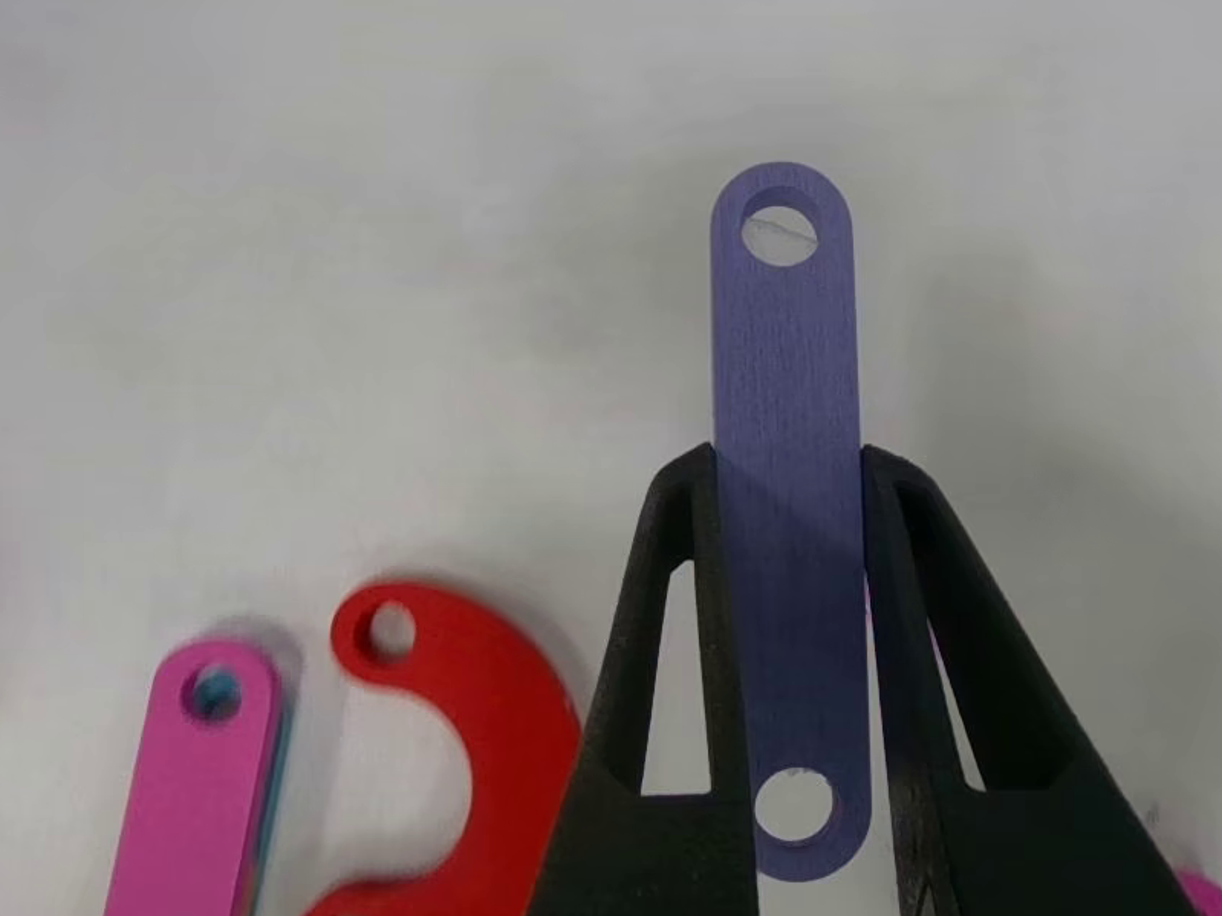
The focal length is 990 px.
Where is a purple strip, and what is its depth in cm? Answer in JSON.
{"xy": [785, 346], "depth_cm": 12.4}
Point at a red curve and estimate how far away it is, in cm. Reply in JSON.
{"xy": [520, 783], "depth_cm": 16.2}
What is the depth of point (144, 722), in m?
0.168
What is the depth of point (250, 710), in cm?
16.0
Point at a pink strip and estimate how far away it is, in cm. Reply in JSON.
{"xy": [181, 851], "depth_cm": 15.7}
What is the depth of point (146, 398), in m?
0.172
